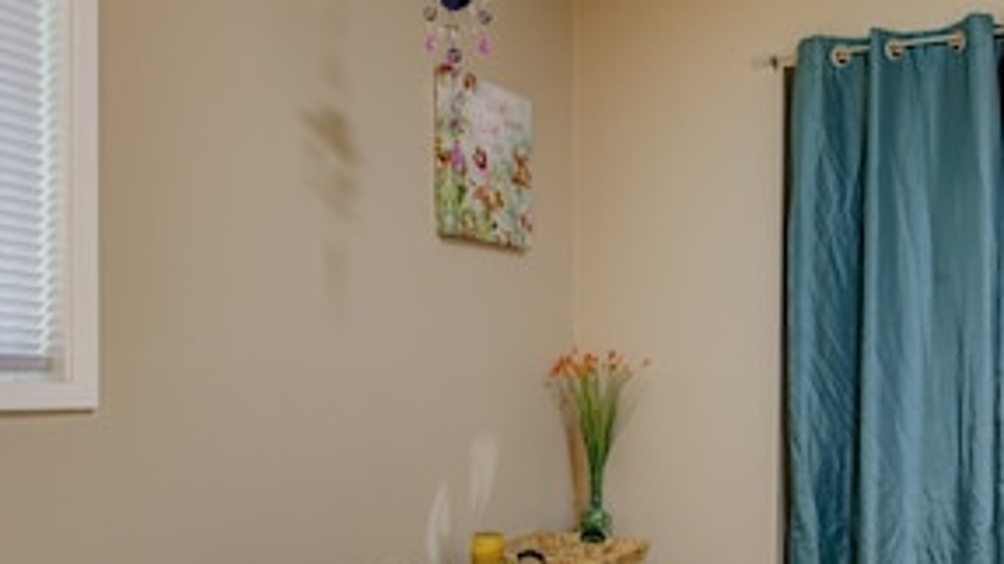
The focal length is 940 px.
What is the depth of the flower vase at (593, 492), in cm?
276.3
